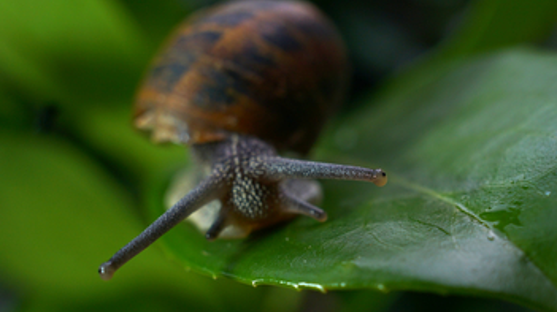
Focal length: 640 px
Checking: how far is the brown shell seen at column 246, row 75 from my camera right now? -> Approximately 3.0 inches.
